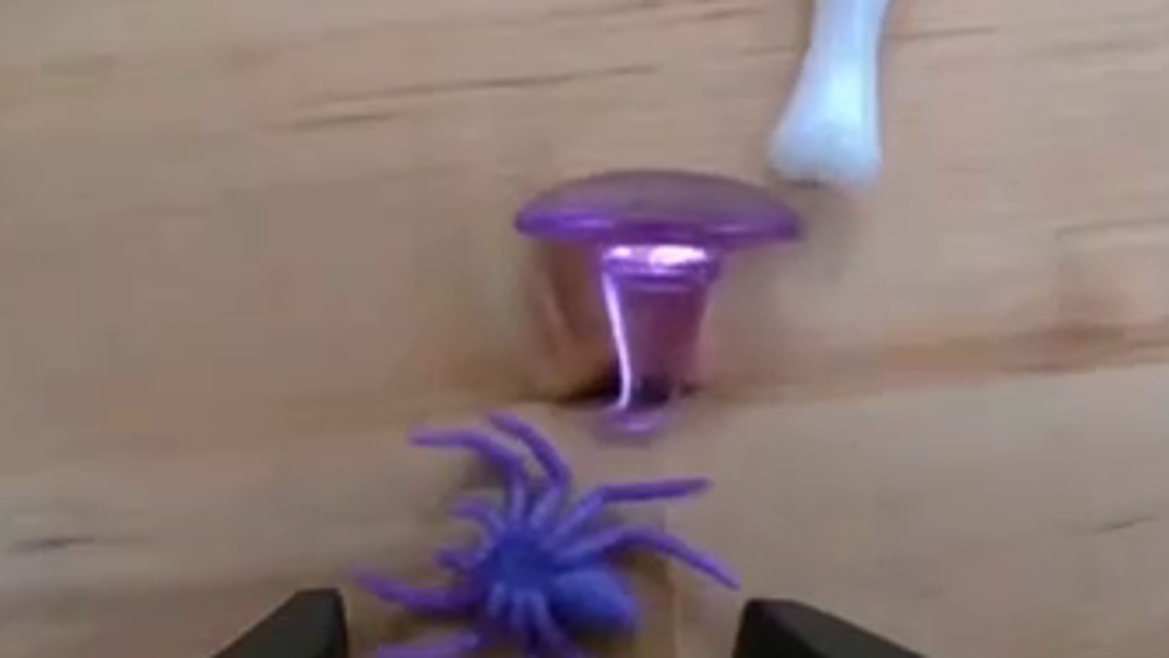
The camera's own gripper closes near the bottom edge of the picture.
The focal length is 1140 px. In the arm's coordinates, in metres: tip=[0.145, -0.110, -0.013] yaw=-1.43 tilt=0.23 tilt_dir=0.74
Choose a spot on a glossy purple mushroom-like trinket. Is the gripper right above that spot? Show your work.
Glossy purple mushroom-like trinket: at (645, 257)
Spot straight below the gripper: (565, 632)
Error right in the image ≈ 0.006 m
Error up in the image ≈ 0.036 m
Image right, in the arm's axes = (cos(yaw), sin(yaw)) = (cos(-1.43), sin(-1.43)) = (0.140, -0.990)
Image up, in the arm's axes = (-sin(yaw), cos(yaw)) = (0.990, 0.140)
Move = error right · image right + error up · image up = 0.006 · (0.140, -0.990) + 0.036 · (0.990, 0.140) = (0.036, -0.001) m
Target = tip + move = (0.145, -0.110) + (0.036, -0.001) = (0.181, -0.111) m
Distance to move = √(0.036² + (-0.001)²) = 0.036 m
Lined up (within 0.02 m)? 0.036 ≥ 0.02, so no
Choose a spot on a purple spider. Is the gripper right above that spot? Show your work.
Purple spider: at (533, 572)
Spot straight below the gripper: (565, 632)
Error right in the image ≈ -0.003 m
Error up in the image ≈ 0.007 m
Image right, in the arm's axes = (cos(yaw), sin(yaw)) = (cos(-1.43), sin(-1.43)) = (0.140, -0.990)
Image up, in the arm's axes = (-sin(yaw), cos(yaw)) = (0.990, 0.140)
Move = error right · image right + error up · image up = -0.003 · (0.140, -0.990) + 0.007 · (0.990, 0.140) = (0.007, 0.004) m
Target = tip + move = (0.145, -0.110) + (0.007, 0.004) = (0.152, -0.106) m
Distance to move = √(0.007² + 0.004²) = 0.008 m
Lined up (within 0.02 m)? 0.008 < 0.02, so yes
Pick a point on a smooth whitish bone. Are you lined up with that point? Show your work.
Smooth whitish bone: at (852, 26)
Spot straight below the gripper: (565, 632)
Error right in the image ≈ 0.023 m
Error up in the image ≈ 0.055 m
Image right, in the arm's axes = (cos(yaw), sin(yaw)) = (cos(-1.43), sin(-1.43)) = (0.140, -0.990)
Image up, in the arm's axes = (-sin(yaw), cos(yaw)) = (0.990, 0.140)
Move = error right · image right + error up · image up = 0.023 · (0.140, -0.990) + 0.055 · (0.990, 0.140) = (0.058, -0.015) m
Target = tip + move = (0.145, -0.110) + (0.058, -0.015) = (0.203, -0.125) m
Distance to move = √(0.058² + (-0.015)²) = 0.060 m
Lined up (within 0.02 m)? 0.060 ≥ 0.02, so no
